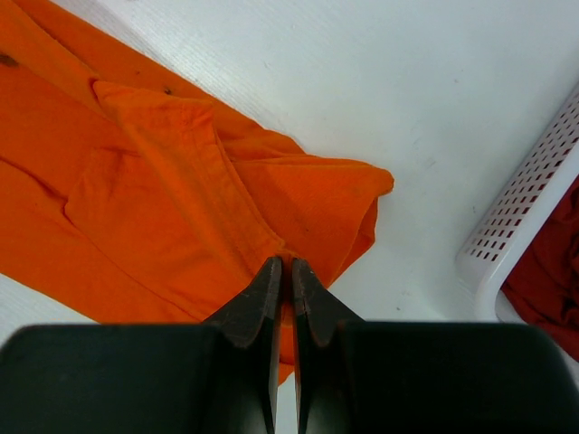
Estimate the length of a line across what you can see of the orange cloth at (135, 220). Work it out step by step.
True size ≈ 21.9 cm
Opposite edges: (88, 316), (201, 91)
Size in the image = sqrt((201 - 88)^2 + (316 - 91)^2) = 252 px
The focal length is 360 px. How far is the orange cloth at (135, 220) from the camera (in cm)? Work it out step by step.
Depth = focal length * true size / size in the image = 360 * 21.9 / 252 = 31.3 cm
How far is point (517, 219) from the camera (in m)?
0.267
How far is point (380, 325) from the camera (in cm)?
3.4
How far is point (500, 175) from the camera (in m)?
0.337
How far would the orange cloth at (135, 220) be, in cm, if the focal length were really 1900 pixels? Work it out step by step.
Depth = focal length * true size / size in the image = 1900 * 21.9 / 252 = 165.1 cm
